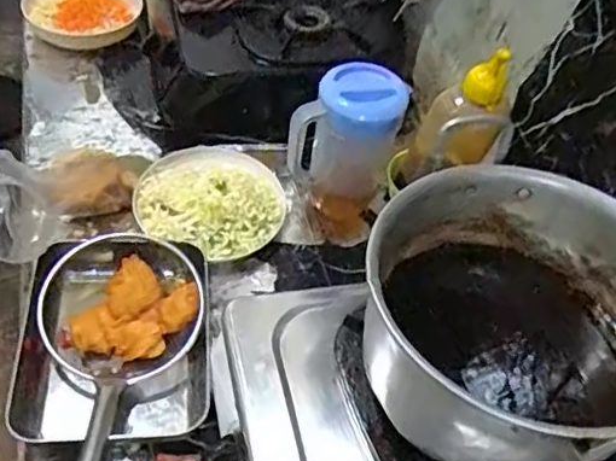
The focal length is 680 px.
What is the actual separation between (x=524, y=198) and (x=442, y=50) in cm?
53.0

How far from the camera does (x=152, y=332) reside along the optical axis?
727 millimetres

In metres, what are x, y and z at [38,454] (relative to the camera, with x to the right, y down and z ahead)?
(-0.262, 0.217, 0.628)

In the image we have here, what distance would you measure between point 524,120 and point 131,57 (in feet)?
2.102

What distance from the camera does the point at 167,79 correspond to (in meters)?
1.066

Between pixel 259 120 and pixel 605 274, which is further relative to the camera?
pixel 259 120

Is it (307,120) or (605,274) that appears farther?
(307,120)

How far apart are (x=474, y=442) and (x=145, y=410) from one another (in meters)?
0.366

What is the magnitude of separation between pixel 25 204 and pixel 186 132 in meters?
0.294

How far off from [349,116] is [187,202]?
0.235 metres

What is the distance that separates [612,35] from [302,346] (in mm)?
439

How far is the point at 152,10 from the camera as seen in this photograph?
115.5cm

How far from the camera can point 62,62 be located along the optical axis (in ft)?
3.700

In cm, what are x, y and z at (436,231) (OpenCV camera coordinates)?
(11.0, 0.1, 59.5)

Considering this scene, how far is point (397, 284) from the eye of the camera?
2.239ft

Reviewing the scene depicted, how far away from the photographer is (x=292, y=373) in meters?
0.612

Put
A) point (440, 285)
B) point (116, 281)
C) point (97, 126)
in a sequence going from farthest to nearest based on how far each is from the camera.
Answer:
point (97, 126), point (116, 281), point (440, 285)

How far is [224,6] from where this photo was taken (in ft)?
3.367

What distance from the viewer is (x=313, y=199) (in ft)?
3.032

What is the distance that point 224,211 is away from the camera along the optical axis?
0.852 m

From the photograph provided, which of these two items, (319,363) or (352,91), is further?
(352,91)

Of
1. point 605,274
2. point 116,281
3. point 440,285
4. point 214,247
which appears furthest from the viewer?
point 214,247

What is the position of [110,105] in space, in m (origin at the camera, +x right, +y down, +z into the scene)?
(-0.303, -0.191, 1.028)
